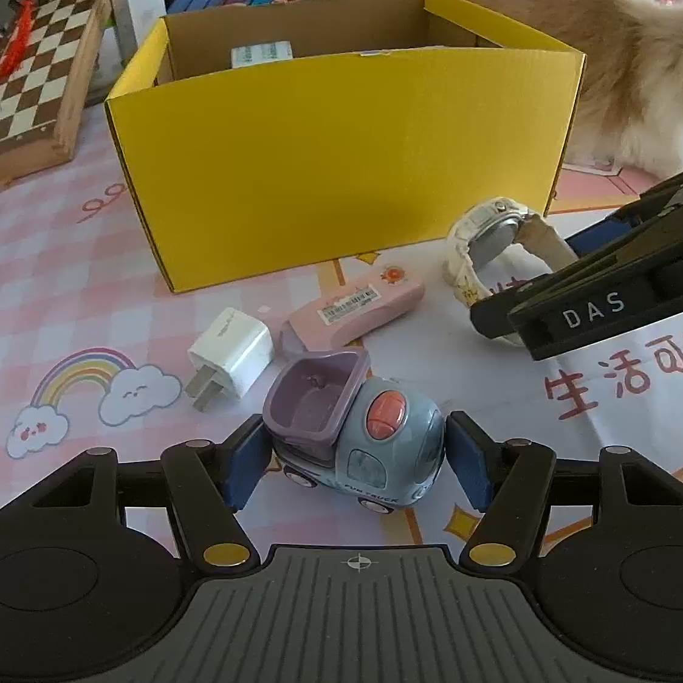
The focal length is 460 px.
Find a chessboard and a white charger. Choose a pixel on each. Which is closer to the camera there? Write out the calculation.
Chessboard: pixel (24, 127), depth ≈ 31.9 cm
White charger: pixel (233, 352), depth ≈ 18.2 cm
Comparison: 18.2 < 31.9
Answer: white charger
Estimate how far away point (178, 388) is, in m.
0.20
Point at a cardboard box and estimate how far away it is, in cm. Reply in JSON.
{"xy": [354, 146], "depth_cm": 20.4}
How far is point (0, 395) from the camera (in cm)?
19.2
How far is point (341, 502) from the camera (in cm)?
16.7
